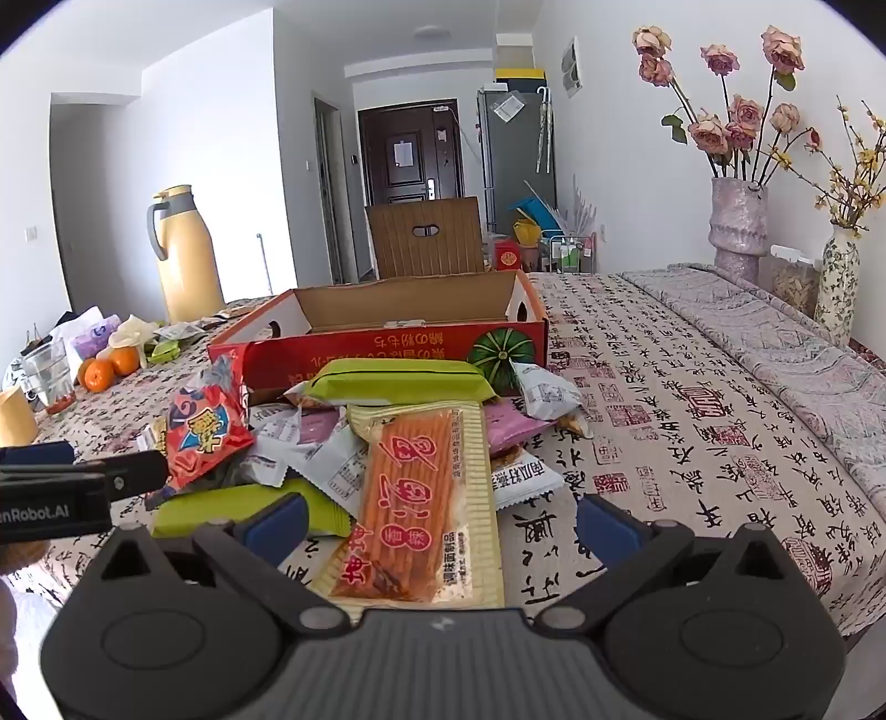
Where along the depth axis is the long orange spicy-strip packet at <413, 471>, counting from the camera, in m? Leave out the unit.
0.235
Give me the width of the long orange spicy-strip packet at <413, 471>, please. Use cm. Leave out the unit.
5.0
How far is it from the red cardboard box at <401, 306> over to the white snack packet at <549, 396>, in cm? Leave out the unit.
32.5
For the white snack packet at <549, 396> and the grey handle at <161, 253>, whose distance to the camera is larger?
grey handle
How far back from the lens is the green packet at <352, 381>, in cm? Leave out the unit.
28.5
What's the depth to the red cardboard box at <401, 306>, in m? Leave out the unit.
0.558
